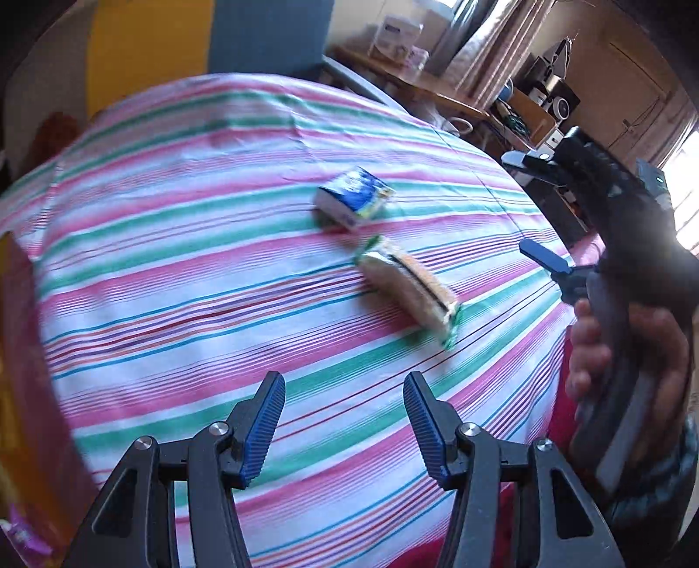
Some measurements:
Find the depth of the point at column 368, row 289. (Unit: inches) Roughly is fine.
approximately 9 in
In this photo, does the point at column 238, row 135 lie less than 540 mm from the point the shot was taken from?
yes
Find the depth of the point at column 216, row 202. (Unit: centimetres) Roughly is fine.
approximately 22 cm
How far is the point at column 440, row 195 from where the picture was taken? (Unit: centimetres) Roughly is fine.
approximately 34 cm
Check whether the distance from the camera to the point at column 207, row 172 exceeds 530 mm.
no
